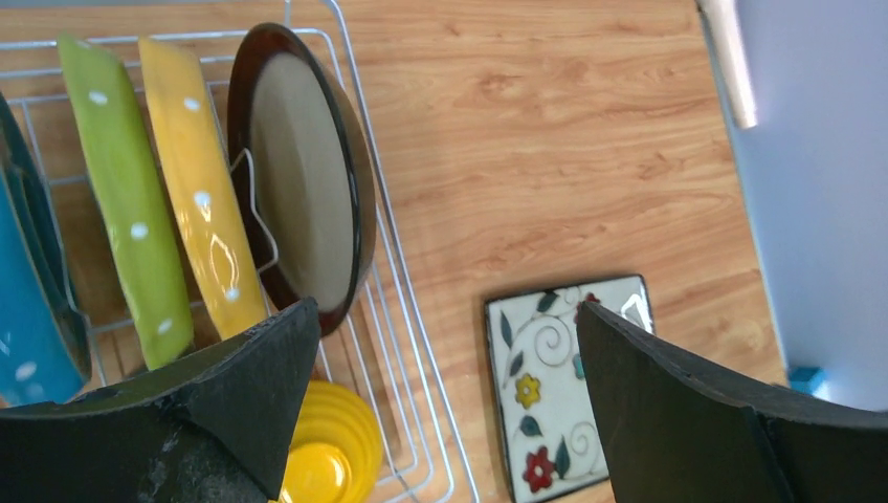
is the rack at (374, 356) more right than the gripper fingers No.
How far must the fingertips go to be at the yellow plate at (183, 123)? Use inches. 6.0 in.
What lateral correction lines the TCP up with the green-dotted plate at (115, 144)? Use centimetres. 14.3 cm to the left.
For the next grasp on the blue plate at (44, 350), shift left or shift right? Left.
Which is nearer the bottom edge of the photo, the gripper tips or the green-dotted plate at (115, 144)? The gripper tips.
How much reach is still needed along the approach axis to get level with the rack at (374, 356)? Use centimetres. 11.2 cm.
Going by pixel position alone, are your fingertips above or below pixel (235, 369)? Above.
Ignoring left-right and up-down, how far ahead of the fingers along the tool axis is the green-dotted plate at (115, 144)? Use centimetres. 7.7 cm.
